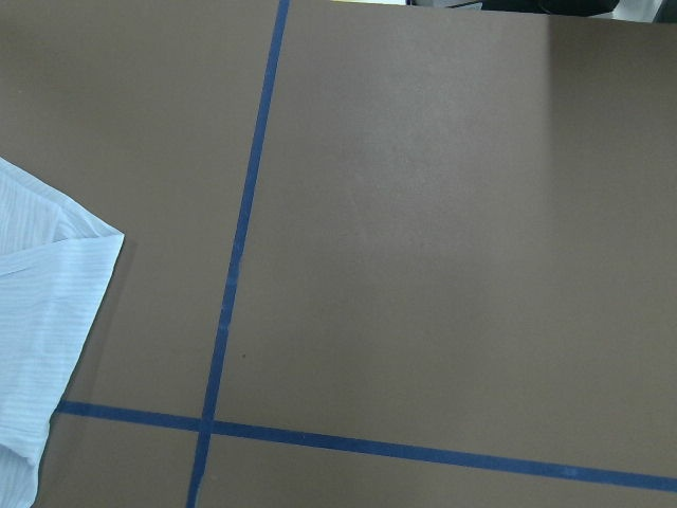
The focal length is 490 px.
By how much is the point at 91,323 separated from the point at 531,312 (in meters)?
0.364

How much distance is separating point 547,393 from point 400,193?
20.1 cm

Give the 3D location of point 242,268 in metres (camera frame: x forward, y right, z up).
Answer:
(0.418, -0.083, -0.014)

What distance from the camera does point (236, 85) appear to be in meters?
0.461

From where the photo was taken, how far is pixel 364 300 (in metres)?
0.407

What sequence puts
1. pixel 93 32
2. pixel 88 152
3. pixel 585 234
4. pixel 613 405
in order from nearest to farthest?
pixel 613 405 → pixel 585 234 → pixel 88 152 → pixel 93 32

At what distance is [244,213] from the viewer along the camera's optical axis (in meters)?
0.430

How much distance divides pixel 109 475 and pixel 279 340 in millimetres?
168

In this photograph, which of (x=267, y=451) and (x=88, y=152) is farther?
(x=88, y=152)

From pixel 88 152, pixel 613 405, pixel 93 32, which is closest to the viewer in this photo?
pixel 613 405

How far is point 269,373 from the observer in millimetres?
396

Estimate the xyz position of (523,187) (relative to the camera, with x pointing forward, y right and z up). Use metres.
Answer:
(0.425, 0.159, 0.056)

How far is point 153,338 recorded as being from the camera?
408 mm

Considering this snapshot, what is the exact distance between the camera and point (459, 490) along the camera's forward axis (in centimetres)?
36.9

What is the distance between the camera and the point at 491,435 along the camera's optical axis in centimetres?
37.7

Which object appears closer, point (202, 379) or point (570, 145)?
point (202, 379)

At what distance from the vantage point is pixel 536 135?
43.6 centimetres

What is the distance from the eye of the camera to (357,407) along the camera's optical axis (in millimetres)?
387

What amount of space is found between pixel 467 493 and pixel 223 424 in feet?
0.637

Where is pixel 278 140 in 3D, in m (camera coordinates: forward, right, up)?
(0.446, -0.056, 0.102)

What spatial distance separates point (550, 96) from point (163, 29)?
37.5 cm

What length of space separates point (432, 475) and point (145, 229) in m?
0.314
